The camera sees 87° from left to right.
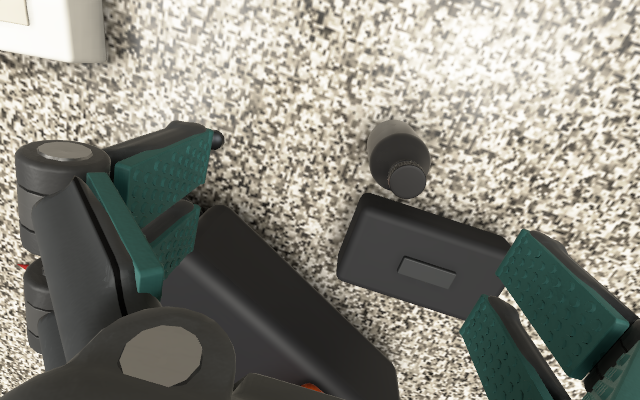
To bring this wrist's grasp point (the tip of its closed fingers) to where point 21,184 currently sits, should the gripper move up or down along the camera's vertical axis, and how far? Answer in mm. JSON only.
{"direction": "up", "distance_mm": 18}

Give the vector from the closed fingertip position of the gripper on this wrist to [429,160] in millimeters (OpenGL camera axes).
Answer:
(84, 49, -165)

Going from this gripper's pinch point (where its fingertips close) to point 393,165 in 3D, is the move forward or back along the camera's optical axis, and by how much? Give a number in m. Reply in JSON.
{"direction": "forward", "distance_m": 0.136}

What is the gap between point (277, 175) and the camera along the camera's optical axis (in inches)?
15.83

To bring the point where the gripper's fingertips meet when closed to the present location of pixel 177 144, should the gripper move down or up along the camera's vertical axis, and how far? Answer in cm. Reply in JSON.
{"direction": "up", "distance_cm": 3.0}

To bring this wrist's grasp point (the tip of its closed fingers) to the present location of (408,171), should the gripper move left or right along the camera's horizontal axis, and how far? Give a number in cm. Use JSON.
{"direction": "right", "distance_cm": 5.5}

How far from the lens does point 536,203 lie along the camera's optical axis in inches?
15.12

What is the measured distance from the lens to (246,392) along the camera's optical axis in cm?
3.9

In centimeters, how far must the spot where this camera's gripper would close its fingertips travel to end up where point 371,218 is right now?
22.7

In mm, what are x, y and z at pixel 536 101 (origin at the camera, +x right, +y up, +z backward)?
(220, 100, -344)

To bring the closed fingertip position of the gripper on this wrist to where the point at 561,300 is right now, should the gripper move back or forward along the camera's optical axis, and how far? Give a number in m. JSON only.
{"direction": "back", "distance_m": 0.034}

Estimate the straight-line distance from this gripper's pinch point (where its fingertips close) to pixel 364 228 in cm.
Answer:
23.2

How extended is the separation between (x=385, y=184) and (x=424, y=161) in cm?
3.8

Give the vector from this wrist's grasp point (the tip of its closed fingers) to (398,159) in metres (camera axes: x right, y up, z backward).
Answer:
(0.053, 0.048, -0.147)

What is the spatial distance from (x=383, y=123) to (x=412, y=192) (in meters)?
0.12

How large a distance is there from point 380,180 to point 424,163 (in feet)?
0.13

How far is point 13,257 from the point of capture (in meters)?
0.49

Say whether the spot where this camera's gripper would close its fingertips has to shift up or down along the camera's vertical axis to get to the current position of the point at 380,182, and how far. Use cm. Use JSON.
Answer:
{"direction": "up", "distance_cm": 3.0}

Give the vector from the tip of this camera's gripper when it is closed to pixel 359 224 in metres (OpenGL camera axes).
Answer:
(0.031, -0.011, -0.230)

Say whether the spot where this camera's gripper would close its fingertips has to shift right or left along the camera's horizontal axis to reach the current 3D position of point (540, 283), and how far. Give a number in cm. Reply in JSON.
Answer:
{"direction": "right", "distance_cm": 5.7}
